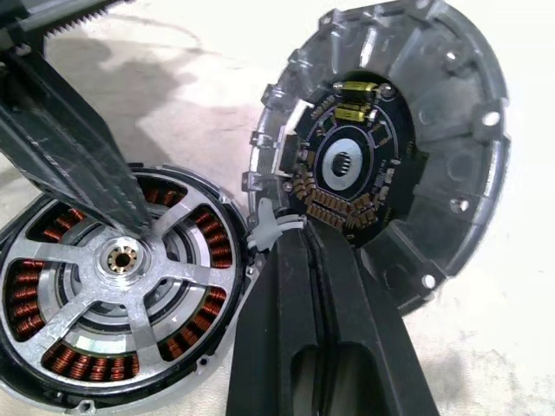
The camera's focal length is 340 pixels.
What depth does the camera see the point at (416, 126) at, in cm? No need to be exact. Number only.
9
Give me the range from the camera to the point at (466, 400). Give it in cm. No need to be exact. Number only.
12
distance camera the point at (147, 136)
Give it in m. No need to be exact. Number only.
0.18
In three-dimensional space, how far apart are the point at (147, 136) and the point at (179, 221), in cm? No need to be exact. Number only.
7
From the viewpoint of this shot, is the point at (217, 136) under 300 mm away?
Yes.
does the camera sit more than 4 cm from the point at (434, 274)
Yes.
